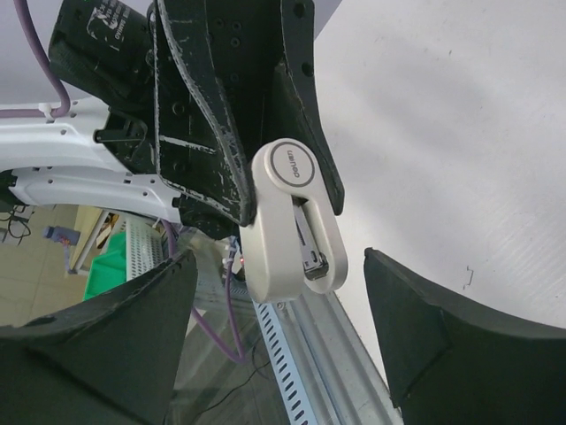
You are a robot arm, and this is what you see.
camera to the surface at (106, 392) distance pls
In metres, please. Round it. 0.07 m
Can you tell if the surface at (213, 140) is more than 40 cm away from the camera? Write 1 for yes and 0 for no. 0
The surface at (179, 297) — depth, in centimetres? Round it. 12 cm
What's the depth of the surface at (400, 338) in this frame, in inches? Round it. 4 in
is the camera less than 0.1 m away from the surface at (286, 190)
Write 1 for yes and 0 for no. 0
